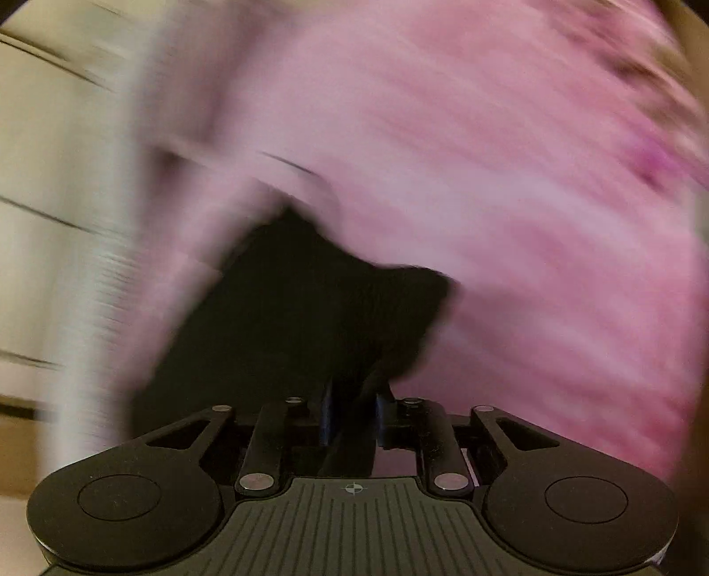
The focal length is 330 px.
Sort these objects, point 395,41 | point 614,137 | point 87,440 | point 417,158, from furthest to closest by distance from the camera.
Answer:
1. point 87,440
2. point 395,41
3. point 417,158
4. point 614,137

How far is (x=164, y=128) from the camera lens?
1.658ft

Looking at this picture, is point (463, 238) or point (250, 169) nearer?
point (463, 238)

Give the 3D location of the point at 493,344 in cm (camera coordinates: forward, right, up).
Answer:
(22.1, 9.9, -2.5)

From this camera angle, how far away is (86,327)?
541 millimetres

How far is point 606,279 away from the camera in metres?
0.18

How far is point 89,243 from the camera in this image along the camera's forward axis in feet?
2.03

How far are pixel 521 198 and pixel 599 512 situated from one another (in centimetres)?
24.2

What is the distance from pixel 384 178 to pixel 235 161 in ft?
1.02

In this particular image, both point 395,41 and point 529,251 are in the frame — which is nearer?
point 529,251

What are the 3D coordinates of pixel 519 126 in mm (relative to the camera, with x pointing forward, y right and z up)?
(236, 147, 163)

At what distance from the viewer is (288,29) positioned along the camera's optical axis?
533 mm

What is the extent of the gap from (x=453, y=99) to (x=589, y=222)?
7.42 inches

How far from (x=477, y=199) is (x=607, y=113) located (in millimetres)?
157

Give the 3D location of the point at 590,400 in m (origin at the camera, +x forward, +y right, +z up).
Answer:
(0.174, 0.158, -0.061)

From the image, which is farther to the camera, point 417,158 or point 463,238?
point 417,158

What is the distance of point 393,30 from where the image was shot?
354 millimetres

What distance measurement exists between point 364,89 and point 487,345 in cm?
34.9

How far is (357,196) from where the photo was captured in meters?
0.33

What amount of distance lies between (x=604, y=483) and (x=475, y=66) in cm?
38.4

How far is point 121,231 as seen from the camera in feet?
1.80

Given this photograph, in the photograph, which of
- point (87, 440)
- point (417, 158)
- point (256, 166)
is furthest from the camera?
point (87, 440)

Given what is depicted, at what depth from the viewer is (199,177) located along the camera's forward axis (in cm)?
54.8
